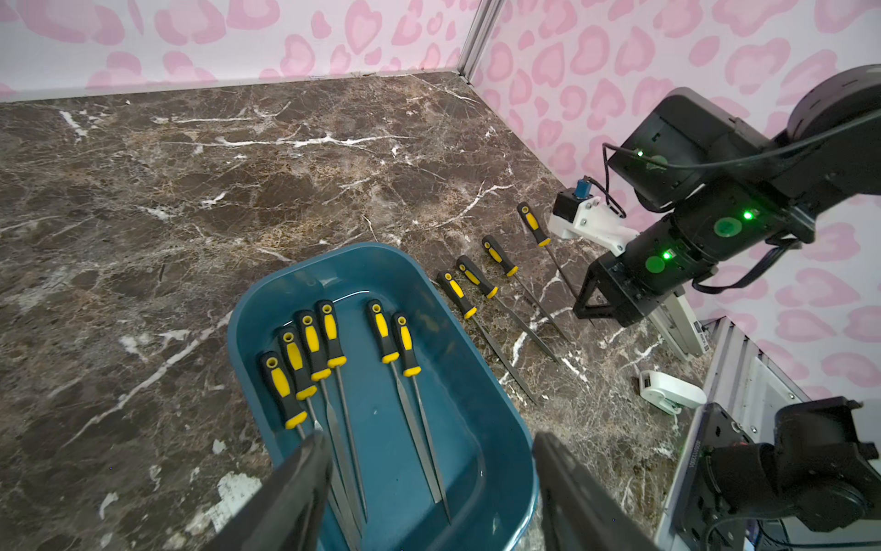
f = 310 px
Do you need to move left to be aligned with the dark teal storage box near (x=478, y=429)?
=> No.
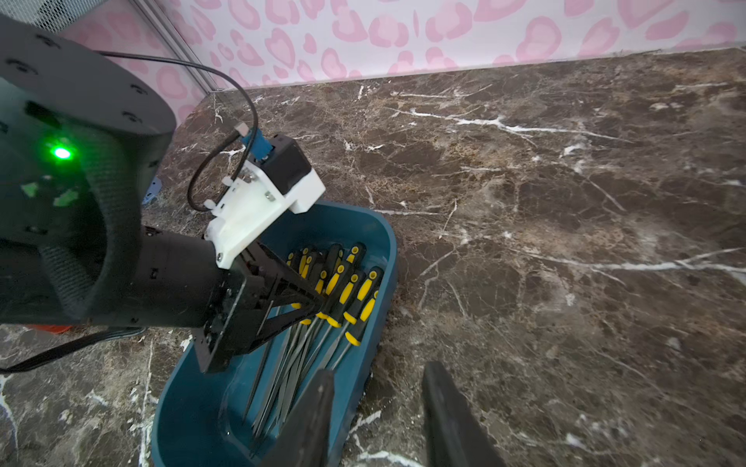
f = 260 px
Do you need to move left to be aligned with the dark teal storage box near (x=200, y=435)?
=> Yes.
